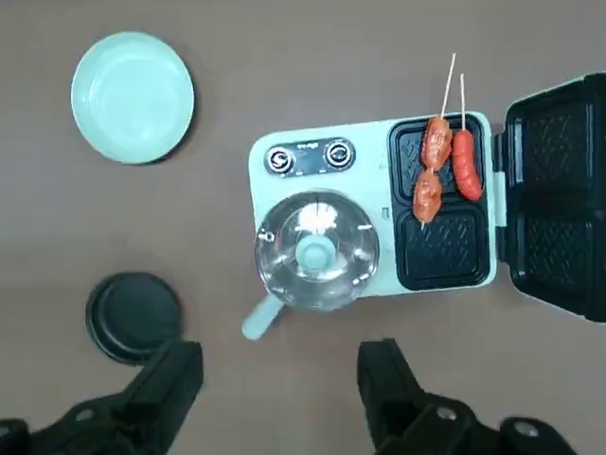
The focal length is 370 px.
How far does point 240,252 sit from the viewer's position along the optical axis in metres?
0.61

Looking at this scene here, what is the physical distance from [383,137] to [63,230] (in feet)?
1.81

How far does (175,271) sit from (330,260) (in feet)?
1.03

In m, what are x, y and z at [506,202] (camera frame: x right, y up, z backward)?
(0.281, 0.041, -0.511)

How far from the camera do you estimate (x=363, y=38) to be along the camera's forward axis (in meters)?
0.57

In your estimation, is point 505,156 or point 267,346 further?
point 267,346

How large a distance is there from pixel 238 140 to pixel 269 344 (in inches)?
13.63

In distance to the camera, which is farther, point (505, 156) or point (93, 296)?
point (93, 296)

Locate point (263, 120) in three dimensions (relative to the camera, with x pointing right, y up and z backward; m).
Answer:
(-0.068, 0.178, -0.588)

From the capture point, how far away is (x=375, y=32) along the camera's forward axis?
0.56 meters

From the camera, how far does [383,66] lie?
1.866 feet

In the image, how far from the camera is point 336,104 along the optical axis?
0.58 metres

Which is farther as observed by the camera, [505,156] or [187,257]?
[187,257]

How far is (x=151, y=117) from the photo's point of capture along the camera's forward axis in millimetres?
588

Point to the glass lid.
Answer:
[317,237]

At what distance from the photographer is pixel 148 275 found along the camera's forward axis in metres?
0.62

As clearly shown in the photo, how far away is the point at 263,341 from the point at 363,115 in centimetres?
41.0

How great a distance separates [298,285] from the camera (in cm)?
46.9
